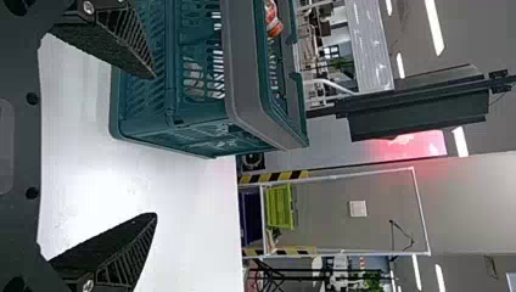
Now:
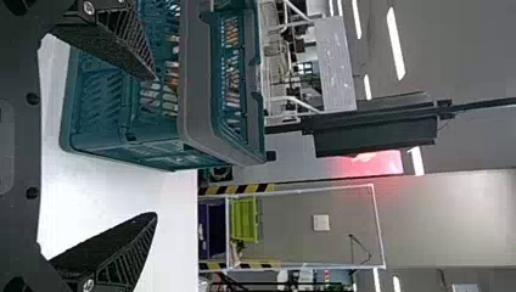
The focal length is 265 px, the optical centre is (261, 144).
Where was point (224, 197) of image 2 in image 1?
[258, 185]
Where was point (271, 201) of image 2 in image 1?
[306, 188]
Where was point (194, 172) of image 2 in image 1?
[232, 158]
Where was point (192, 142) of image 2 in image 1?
[240, 123]
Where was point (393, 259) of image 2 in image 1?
[438, 245]
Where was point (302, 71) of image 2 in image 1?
[328, 55]
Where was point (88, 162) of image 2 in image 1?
[136, 149]
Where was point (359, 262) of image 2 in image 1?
[400, 248]
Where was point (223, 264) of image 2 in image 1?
[260, 251]
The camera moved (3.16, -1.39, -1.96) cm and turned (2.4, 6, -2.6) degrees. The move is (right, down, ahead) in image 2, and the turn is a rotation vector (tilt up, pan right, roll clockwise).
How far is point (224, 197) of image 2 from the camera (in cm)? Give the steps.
Match in image 1: (258, 185)
Lens distortion: small
Corrected for the turn = (258, 185) rotated by (-2.4, -6, 2.6) degrees = (228, 196)
Parallax in x = 228 − 224 = 4 px, too small to triangulate
Depth ≈ 207.7 cm
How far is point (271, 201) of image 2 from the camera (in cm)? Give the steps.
Match in image 1: (306, 188)
Lens distortion: small
Corrected for the turn = (306, 188) rotated by (-2.4, -6, 2.6) degrees = (276, 200)
Parallax in x = 276 − 271 = 5 px, too small to triangulate
Depth ≈ 232.6 cm
